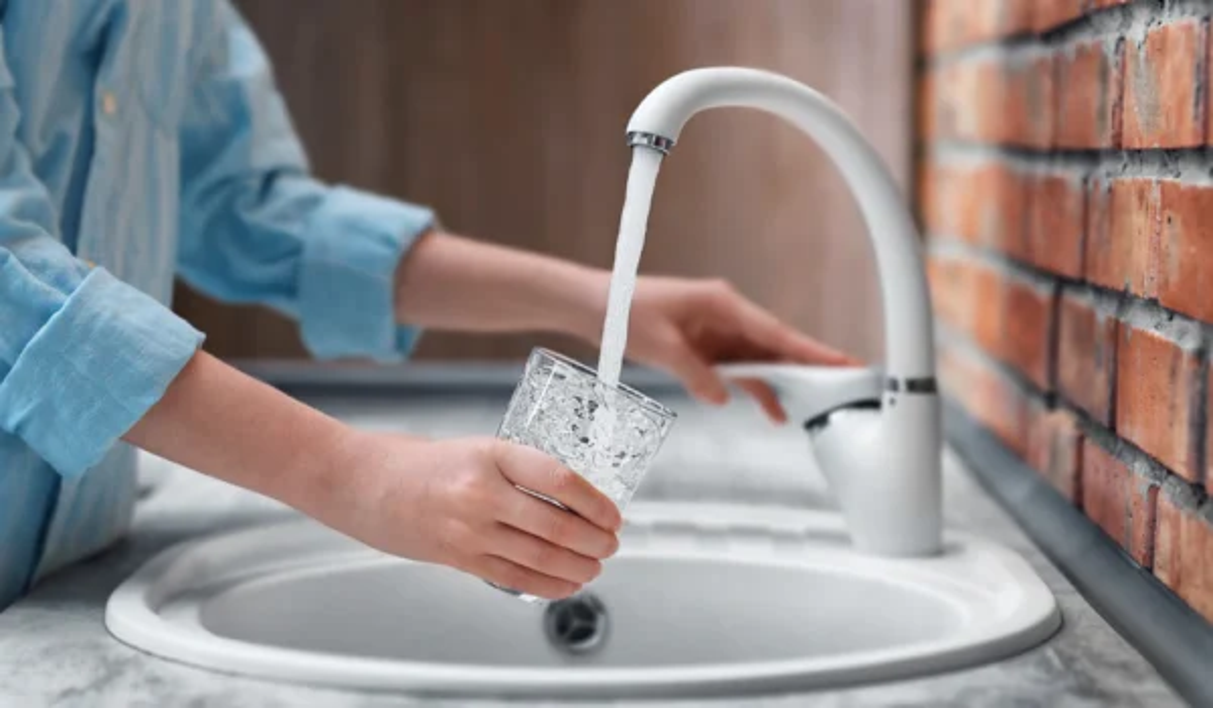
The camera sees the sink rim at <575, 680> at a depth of 44.2 inches.
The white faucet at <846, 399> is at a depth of 57.4 inches.
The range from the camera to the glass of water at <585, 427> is 46.5 inches.
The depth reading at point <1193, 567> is 46.5 inches.
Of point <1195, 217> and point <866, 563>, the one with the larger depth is point <866, 563>.
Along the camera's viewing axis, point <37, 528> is 54.1 inches out.
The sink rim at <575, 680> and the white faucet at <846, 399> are 15.5 inches apart.
